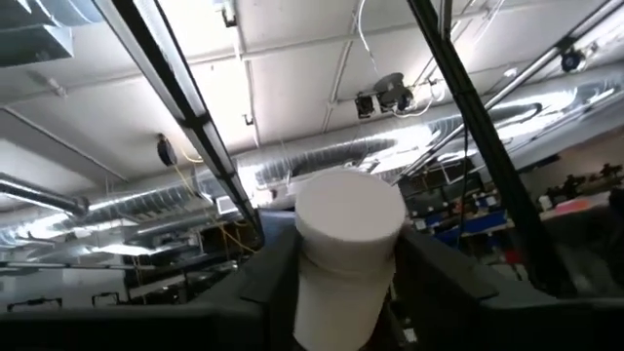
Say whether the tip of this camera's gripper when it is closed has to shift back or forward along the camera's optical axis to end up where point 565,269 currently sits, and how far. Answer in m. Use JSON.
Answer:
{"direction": "forward", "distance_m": 0.424}

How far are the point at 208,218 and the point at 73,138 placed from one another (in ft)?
8.241

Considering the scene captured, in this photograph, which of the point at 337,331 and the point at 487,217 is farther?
the point at 487,217

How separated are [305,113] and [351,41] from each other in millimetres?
1191

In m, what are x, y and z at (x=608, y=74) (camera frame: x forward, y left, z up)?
(4.508, -4.251, 1.503)

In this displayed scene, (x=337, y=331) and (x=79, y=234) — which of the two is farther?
(x=79, y=234)

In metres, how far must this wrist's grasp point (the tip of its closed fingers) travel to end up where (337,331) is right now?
0.036

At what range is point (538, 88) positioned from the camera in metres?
4.500

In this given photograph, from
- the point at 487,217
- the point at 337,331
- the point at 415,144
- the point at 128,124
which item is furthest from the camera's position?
the point at 415,144

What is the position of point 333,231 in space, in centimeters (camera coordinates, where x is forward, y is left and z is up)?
(9.2, -0.6, -1.5)

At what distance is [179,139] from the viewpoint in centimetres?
378.4

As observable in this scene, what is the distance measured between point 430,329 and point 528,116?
5.852 m

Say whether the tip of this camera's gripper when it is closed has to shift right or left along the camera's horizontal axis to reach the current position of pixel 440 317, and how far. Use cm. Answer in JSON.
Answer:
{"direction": "right", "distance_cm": 1.9}

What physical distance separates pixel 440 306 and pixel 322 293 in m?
0.041

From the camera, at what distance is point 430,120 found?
4.531 m

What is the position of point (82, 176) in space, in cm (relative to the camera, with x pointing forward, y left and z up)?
(386.6, 287.7, 2.1)

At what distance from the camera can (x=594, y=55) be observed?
4.114 m

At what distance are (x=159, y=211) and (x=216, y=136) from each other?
119.81 inches

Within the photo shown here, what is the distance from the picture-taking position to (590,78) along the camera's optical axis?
4507 mm

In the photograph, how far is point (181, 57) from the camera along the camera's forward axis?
1.512 metres

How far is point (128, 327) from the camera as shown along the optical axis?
0.035 metres

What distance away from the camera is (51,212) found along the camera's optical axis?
401.7 centimetres

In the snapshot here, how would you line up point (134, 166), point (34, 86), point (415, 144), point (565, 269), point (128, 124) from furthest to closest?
point (415, 144) > point (134, 166) > point (128, 124) > point (34, 86) > point (565, 269)

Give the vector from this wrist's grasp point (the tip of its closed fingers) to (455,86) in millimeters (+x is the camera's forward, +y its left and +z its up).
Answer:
(534, -280, 209)

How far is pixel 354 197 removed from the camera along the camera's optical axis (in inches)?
4.05

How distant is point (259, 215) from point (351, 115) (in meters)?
3.590

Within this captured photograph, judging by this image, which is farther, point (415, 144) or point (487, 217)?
point (415, 144)
